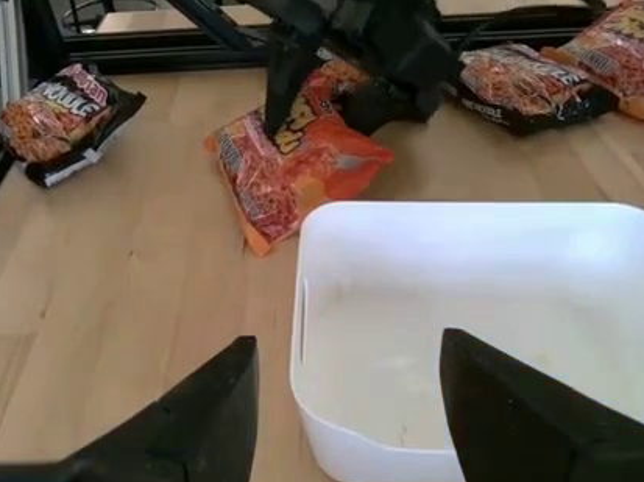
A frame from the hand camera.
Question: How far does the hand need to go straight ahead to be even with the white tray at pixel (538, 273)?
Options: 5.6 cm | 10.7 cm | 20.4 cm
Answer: 20.4 cm

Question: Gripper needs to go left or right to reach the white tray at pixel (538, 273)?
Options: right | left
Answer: right

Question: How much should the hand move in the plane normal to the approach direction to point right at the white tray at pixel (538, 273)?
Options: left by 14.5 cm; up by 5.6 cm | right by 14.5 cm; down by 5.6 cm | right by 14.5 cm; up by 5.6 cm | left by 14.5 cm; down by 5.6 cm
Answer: right by 14.5 cm; down by 5.6 cm

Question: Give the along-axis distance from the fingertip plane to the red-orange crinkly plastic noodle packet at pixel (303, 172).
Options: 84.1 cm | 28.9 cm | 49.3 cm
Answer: 28.9 cm

